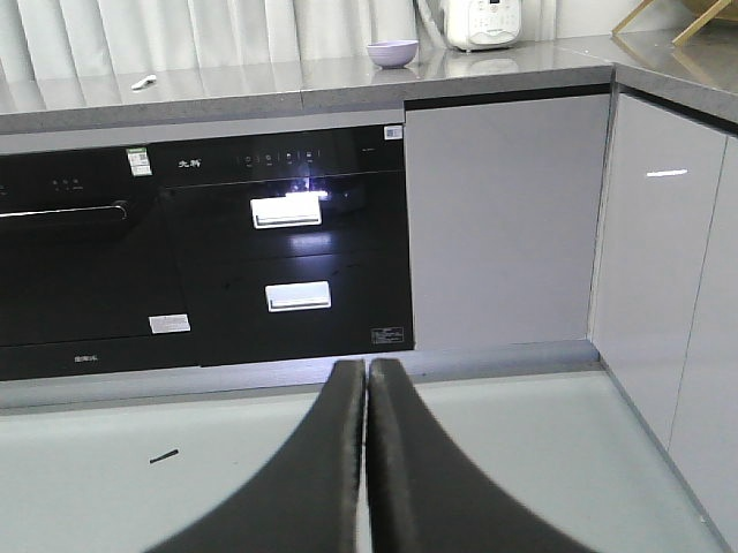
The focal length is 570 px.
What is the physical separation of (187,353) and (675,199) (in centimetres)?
122.6

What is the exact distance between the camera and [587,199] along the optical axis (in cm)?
139.8

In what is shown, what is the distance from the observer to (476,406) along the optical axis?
152.3cm

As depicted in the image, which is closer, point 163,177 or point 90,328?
point 163,177

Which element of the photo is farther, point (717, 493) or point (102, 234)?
point (102, 234)

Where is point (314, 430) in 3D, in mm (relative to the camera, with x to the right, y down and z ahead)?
(-8, 26, 89)

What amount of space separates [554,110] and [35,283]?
132.1cm

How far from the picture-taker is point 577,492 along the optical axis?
124.2cm

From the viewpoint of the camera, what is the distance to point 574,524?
1.170 m

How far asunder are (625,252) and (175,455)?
3.841 ft

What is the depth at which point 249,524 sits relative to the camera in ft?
0.208

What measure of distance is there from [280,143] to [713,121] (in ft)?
2.797

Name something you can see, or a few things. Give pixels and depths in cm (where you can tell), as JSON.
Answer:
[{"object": "bowl", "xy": [393, 52], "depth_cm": 143.0}, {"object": "countertop", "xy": [254, 84]}]

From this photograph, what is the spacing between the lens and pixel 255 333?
155.9 centimetres

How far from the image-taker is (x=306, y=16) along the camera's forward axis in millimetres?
1810

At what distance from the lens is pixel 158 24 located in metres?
1.802

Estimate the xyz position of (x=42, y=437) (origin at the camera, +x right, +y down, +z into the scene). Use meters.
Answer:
(-0.861, 0.470, 1.547)

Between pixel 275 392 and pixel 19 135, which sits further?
pixel 275 392
